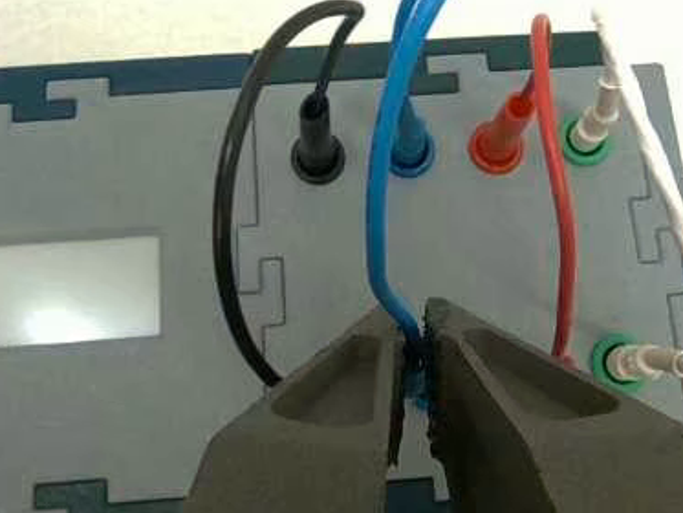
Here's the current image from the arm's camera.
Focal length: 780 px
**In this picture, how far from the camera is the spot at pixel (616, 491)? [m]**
Measured from the camera, the spot at pixel (616, 491) is 0.075 m away.

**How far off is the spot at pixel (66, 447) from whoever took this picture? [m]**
Along the camera's viewing axis, the spot at pixel (66, 447) is 0.187 m out.

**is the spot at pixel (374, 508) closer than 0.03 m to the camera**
No

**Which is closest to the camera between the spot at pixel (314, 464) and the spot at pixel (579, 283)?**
Comparing how far the spot at pixel (314, 464) and the spot at pixel (579, 283) are from the camera, the nearer is the spot at pixel (314, 464).

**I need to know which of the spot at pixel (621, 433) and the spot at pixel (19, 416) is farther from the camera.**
Between the spot at pixel (621, 433) and the spot at pixel (19, 416), the object deeper in the scene is the spot at pixel (19, 416).

